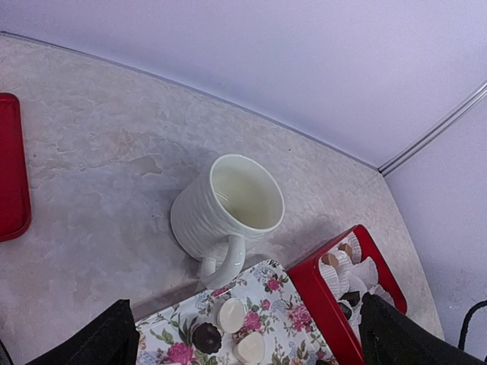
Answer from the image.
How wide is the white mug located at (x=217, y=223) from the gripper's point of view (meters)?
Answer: The white mug located at (x=217, y=223): about 0.086 meters.
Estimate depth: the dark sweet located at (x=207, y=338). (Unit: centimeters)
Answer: Approximately 21.4 centimeters.
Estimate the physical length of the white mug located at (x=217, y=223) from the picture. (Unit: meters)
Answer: That's around 0.121 meters.
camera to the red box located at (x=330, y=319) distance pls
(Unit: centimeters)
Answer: 28.4 centimeters or so.
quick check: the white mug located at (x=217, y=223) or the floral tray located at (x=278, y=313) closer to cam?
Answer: The white mug is nearer.
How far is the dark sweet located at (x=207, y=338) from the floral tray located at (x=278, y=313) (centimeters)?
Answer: The distance is about 11.1 centimeters.
